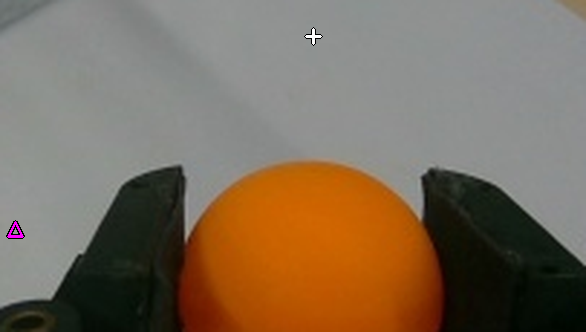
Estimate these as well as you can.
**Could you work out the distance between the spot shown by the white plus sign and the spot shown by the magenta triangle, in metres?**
0.153

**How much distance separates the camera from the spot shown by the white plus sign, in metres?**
0.290

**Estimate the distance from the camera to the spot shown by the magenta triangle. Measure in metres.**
0.224

